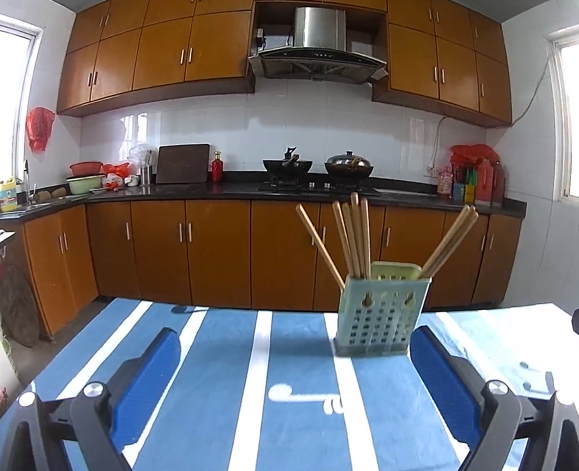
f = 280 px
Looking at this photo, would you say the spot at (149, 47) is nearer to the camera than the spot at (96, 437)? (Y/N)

N.

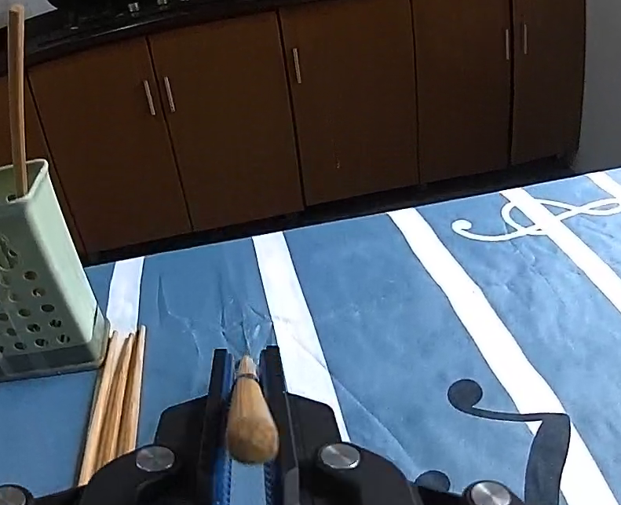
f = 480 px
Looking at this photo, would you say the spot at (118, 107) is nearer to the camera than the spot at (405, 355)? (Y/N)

N.

